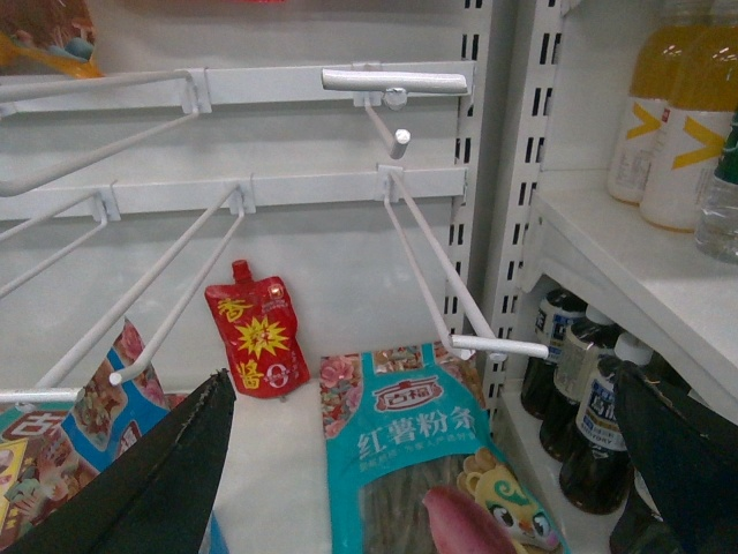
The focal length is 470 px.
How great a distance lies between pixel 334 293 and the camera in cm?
54.4

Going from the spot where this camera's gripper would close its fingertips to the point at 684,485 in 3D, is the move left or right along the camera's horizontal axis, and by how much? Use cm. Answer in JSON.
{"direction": "right", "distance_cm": 4.5}

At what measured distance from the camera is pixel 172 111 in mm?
418

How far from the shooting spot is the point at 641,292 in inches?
13.06

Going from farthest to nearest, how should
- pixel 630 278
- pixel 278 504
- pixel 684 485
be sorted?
pixel 278 504
pixel 630 278
pixel 684 485

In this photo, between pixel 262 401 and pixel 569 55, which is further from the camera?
pixel 262 401

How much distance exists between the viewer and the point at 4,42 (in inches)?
13.87

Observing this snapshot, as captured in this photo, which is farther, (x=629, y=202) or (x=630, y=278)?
(x=629, y=202)

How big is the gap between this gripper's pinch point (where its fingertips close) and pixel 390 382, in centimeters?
44.8

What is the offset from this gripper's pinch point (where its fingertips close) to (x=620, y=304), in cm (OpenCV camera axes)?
(17.8, -1.2, 25.9)

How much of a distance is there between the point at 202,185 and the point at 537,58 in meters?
0.34

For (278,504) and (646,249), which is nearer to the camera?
(646,249)

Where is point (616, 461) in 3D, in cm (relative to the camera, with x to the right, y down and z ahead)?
(22.9, 16.6, 44.9)

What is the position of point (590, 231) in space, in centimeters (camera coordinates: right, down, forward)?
(18.9, -5.3, 41.5)

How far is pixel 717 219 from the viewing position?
1.176 ft

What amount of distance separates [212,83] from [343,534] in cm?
40.1

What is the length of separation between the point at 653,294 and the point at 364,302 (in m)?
0.32

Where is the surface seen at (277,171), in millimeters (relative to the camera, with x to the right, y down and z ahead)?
(-101, -116, 454)

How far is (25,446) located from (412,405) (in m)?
0.34

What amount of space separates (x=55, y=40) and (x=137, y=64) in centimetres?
6.0

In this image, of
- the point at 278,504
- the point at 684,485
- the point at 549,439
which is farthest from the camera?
the point at 549,439

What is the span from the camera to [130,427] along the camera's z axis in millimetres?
298

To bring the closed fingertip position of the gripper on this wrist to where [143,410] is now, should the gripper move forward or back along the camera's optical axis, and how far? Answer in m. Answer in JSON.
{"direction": "forward", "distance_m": 0.213}

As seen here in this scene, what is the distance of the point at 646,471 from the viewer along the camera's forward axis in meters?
0.09

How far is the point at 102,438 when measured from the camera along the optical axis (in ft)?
0.87

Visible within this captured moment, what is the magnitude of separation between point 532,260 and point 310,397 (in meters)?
0.31

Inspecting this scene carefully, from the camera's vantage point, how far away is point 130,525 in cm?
6.4
